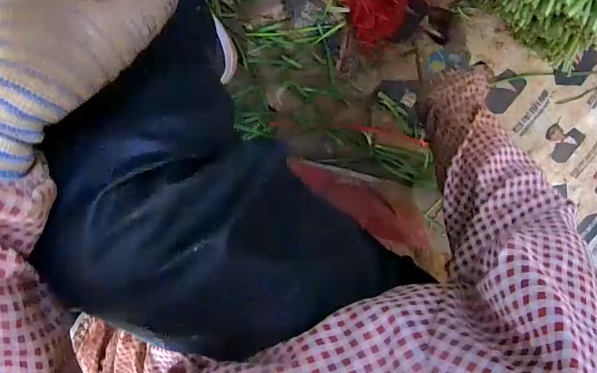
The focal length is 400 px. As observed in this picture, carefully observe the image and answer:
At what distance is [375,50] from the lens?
55.6cm

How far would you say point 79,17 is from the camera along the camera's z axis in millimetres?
119

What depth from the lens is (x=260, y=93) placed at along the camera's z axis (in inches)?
24.20

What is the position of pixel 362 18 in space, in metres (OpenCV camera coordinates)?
(0.095, -0.235, 0.522)

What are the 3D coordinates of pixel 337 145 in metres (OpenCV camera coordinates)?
(0.069, -0.072, 0.693)

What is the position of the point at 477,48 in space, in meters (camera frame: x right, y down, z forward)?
(0.295, -0.210, 0.566)

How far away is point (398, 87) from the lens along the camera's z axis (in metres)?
0.601

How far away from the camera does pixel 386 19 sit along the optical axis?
51.9 centimetres

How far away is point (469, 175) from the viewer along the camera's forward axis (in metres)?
0.366

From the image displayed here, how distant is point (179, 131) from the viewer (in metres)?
0.228

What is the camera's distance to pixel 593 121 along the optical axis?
67.0 cm

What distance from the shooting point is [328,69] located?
1.889ft

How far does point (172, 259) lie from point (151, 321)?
4.5 cm

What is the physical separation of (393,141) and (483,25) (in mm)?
253
